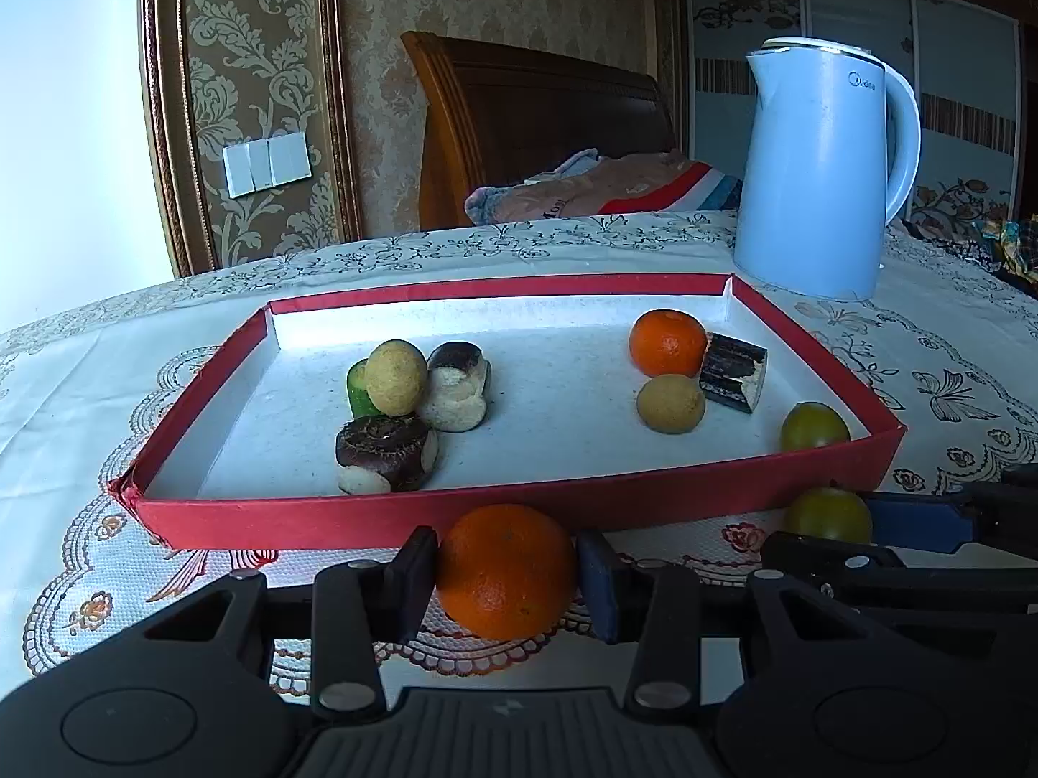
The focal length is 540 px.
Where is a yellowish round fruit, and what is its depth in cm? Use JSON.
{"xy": [669, 402], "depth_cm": 23.1}
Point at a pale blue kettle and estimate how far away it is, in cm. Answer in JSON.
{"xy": [821, 195], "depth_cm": 37.5}
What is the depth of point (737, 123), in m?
2.99
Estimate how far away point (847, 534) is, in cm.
14.7
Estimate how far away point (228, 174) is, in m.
0.74
